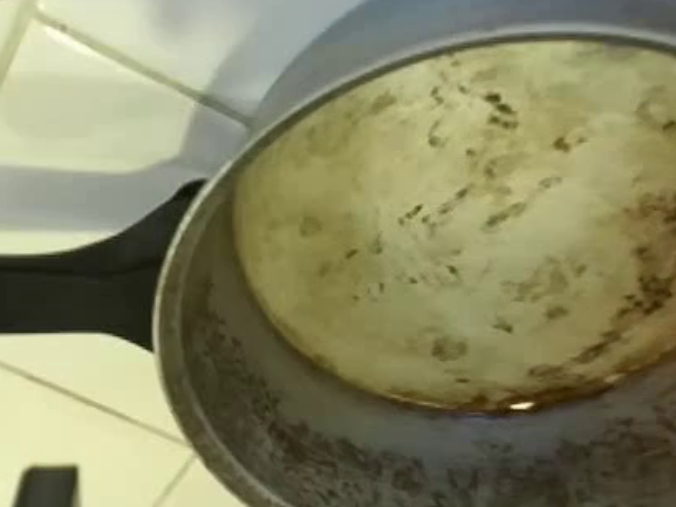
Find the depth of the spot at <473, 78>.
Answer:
Approx. 31.0 cm.
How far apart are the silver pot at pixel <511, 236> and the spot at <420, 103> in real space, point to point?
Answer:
Approx. 4.8 cm.
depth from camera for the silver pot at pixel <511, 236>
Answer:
Approx. 33.7 cm.
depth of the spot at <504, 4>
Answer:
Approx. 26.8 cm.
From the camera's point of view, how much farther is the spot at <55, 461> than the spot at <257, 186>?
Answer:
Approx. 6.9 cm.
